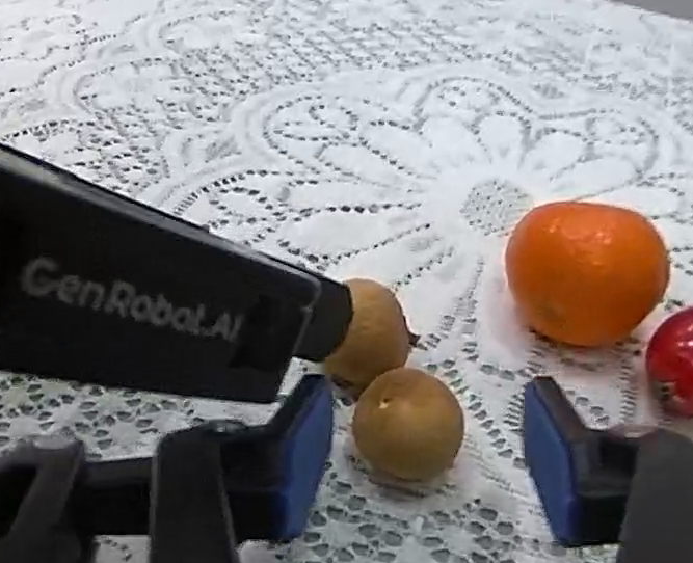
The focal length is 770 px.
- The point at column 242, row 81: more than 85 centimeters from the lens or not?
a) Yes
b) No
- b
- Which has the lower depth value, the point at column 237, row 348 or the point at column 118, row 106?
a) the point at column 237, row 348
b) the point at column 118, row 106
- a
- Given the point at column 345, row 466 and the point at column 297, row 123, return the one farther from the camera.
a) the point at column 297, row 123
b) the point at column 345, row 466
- a
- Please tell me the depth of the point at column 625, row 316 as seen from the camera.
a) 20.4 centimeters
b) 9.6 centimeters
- a
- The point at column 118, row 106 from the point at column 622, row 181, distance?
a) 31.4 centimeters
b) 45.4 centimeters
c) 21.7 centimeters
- c
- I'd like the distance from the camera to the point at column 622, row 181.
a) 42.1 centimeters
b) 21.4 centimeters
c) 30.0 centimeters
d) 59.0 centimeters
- c
